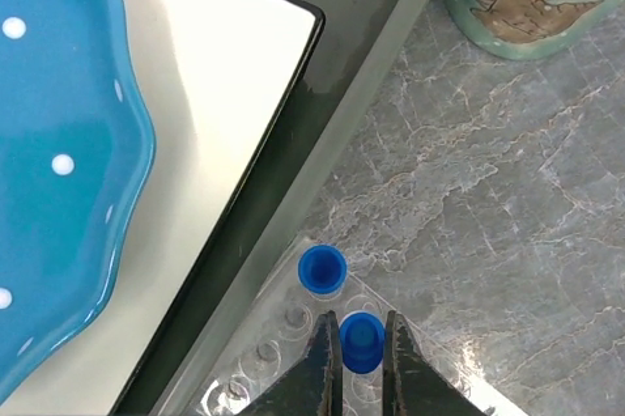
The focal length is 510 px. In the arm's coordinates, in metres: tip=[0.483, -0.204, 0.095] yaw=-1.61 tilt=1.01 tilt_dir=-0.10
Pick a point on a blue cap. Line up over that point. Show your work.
Blue cap: pixel (361, 330)
Going straight down, the gripper lands at: (367, 327)
Gap right in the picture: about -0.003 m
Gap up in the picture: about -0.001 m
Picture right, in the arm's axes = (cos(yaw), sin(yaw)) = (cos(-1.61), sin(-1.61)) = (-0.039, -0.999)
Picture up, in the arm's axes = (-sin(yaw), cos(yaw)) = (0.999, -0.039)
Move = gap right * picture right + gap up * picture up = -0.003 * (-0.039, -0.999) + (-0.001) * (0.999, -0.039) = (-0.001, 0.003) m
New position = tip + move = (0.483, -0.204) + (-0.001, 0.003) = (0.482, -0.201) m
Length of the move = sqrt((-0.001)^2 + 0.003^2) = 0.003 m
Lined up to begin with (within 0.02 m)? 0.003 < 0.02, so yes
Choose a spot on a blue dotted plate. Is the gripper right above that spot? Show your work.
Blue dotted plate: pixel (50, 134)
Going straight down, the gripper lands at: (367, 327)
Gap right in the picture: about -0.104 m
Gap up in the picture: about 0.063 m
Picture right, in the arm's axes = (cos(yaw), sin(yaw)) = (cos(-1.61), sin(-1.61)) = (-0.039, -0.999)
Picture up, in the arm's axes = (-sin(yaw), cos(yaw)) = (0.999, -0.039)
Move = gap right * picture right + gap up * picture up = -0.104 * (-0.039, -0.999) + 0.063 * (0.999, -0.039) = (0.067, 0.101) m
New position = tip + move = (0.483, -0.204) + (0.067, 0.101) = (0.550, -0.103) m
Length of the move = sqrt(0.067^2 + 0.101^2) = 0.121 m
Lined up (within 0.02 m)? 0.121 >= 0.02, so no
